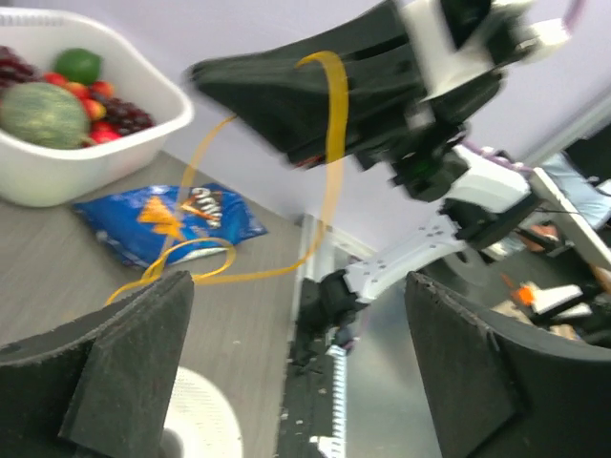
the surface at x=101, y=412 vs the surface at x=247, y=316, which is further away surface at x=247, y=316
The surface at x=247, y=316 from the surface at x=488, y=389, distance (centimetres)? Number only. 61.5
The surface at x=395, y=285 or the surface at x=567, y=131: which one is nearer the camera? surface at x=567, y=131
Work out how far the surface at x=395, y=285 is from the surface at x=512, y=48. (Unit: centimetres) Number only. 85.4
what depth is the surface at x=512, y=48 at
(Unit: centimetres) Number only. 19.4
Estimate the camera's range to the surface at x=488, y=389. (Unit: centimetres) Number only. 8.2
